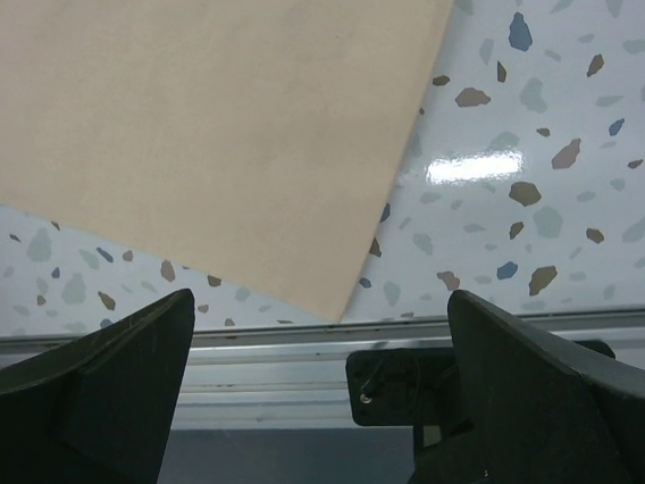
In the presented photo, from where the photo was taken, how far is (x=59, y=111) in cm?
32.0

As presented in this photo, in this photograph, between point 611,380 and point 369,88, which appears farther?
point 369,88

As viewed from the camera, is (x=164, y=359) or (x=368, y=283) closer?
(x=164, y=359)

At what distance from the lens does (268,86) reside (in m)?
0.295

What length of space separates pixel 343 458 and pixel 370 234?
22.0 cm

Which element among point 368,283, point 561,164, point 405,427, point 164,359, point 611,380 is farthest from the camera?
point 405,427

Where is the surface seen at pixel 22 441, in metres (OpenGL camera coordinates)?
(-0.044, -0.029, -0.065)

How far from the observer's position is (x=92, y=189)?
339 mm

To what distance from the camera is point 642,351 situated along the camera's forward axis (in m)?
0.330

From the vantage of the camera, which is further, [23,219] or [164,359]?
[23,219]

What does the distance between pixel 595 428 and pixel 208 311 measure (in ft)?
1.083

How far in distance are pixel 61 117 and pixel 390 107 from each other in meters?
0.234

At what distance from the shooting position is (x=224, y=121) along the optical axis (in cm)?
30.7

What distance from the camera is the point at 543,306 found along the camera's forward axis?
0.328 m

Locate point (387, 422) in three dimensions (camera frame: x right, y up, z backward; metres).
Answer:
(0.055, -0.151, -0.372)

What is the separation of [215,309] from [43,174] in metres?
0.167

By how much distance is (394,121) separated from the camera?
11.54 inches

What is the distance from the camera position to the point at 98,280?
1.214 feet

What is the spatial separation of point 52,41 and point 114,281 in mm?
181

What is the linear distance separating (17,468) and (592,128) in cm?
32.1

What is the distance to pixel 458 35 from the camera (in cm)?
27.0

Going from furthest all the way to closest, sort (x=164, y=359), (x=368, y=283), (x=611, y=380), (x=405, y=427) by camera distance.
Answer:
(x=405, y=427) → (x=368, y=283) → (x=164, y=359) → (x=611, y=380)

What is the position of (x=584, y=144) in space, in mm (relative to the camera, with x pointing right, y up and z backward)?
(167, 62, -283)
